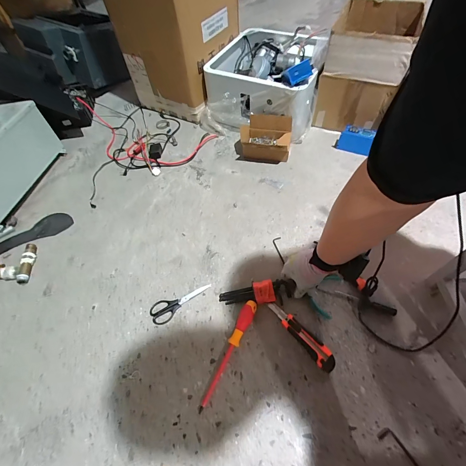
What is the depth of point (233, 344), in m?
0.591
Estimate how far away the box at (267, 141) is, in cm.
96.2
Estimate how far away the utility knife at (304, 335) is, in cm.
61.9
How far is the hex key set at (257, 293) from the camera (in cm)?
67.4
